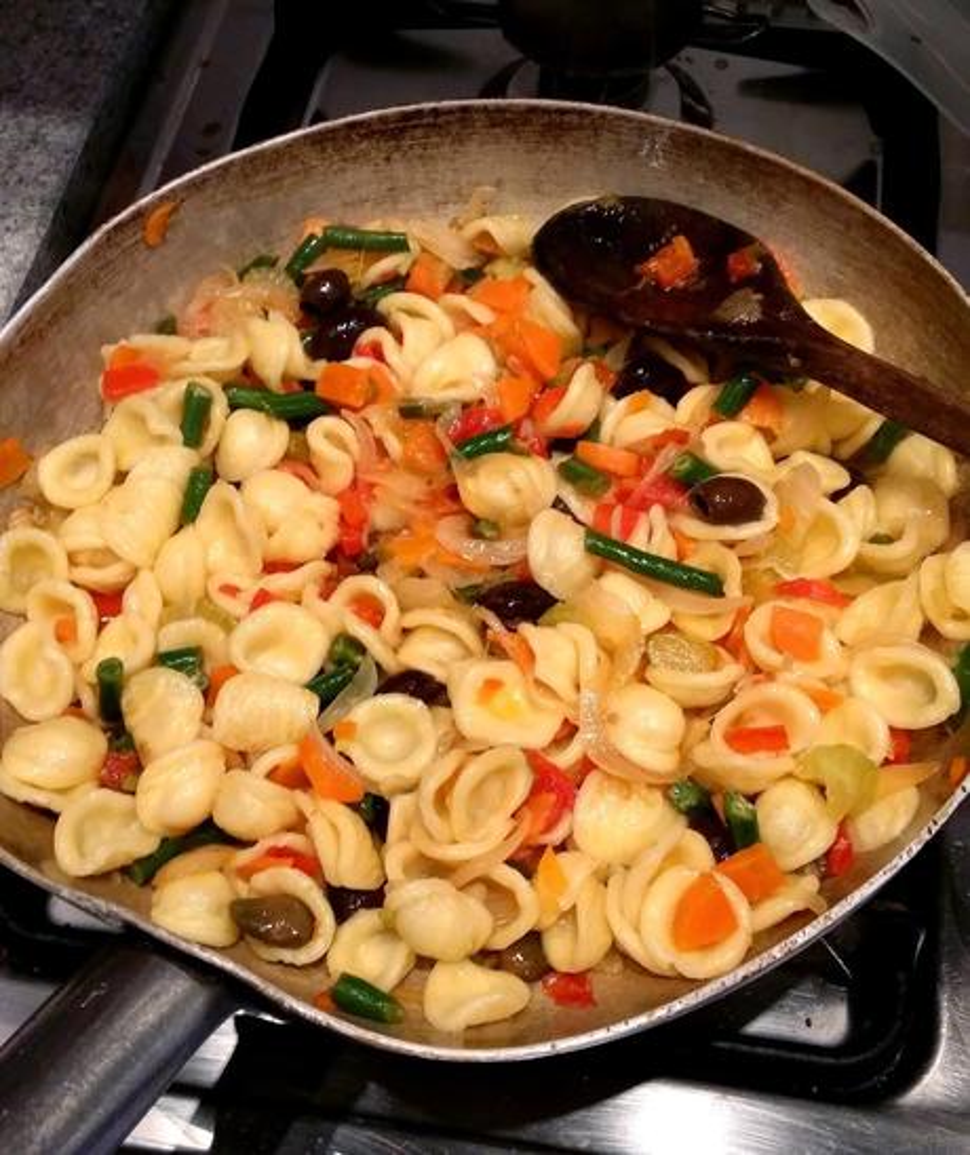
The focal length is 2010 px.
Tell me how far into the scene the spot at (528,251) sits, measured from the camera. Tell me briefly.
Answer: About 61.1cm.
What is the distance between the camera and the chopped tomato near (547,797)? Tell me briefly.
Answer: Estimated at 51.4cm.
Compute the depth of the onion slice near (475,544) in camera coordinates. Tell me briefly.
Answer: Around 55.7cm.
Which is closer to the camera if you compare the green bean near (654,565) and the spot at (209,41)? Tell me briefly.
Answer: The green bean near (654,565) is closer to the camera.
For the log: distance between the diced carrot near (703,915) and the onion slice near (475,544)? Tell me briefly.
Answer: Roughly 12.7cm.
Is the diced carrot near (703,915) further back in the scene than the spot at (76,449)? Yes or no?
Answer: no
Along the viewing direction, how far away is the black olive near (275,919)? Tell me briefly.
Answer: 48.9cm from the camera.
